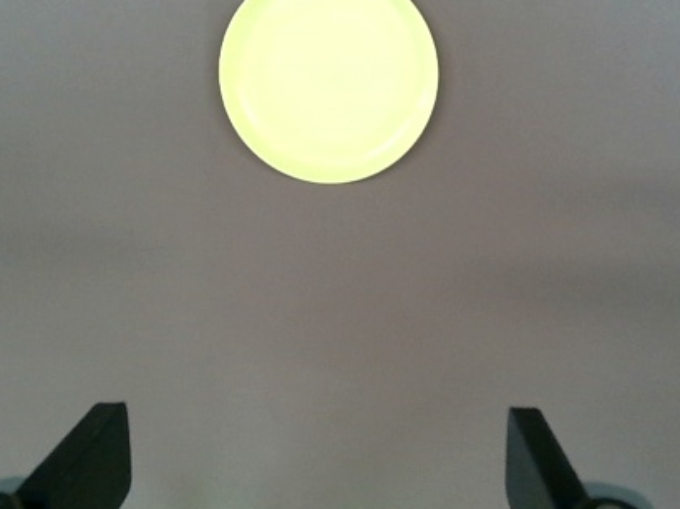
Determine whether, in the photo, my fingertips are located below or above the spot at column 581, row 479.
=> above
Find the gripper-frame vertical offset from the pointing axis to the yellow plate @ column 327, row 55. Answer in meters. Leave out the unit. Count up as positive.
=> 0.13
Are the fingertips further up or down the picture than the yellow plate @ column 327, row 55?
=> down
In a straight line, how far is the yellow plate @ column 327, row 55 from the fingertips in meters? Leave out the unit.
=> 0.42
